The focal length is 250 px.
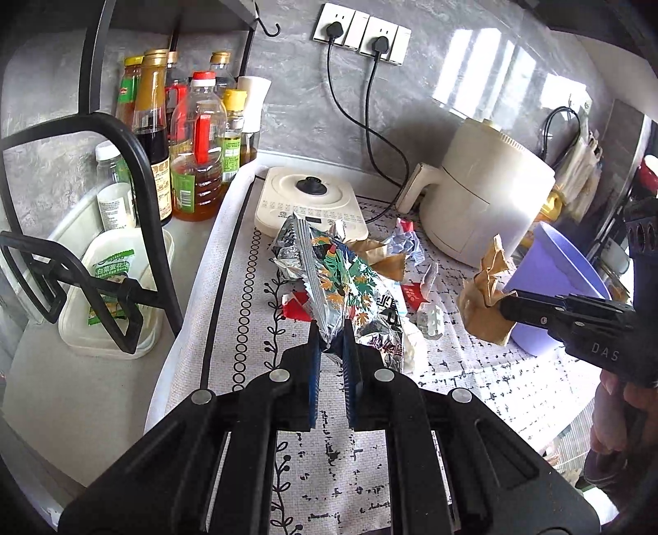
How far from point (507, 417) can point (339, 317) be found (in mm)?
294

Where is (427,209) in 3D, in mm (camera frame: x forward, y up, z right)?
(473, 109, 198)

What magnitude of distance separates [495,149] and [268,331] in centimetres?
41.4

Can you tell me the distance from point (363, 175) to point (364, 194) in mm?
44

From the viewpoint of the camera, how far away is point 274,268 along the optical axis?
0.314 m

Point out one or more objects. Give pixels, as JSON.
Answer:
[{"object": "purple bin", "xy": [551, 280]}, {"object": "black wire rack", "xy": [103, 206]}]

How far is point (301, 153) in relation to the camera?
1.616 ft

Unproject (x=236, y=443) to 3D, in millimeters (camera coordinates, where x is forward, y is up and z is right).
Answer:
(49, -45, -23)

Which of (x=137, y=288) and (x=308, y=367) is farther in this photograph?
(x=137, y=288)

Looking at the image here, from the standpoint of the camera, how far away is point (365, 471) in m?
0.159

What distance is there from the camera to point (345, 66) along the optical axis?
37.3 centimetres

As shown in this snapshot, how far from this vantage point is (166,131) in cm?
24.7

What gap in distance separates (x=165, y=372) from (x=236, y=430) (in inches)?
5.91

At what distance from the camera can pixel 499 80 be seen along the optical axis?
14.58 inches

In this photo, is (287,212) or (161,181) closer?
(161,181)

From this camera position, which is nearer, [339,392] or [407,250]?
[339,392]

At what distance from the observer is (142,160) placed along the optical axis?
0.092m

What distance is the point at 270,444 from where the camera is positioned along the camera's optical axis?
52 mm
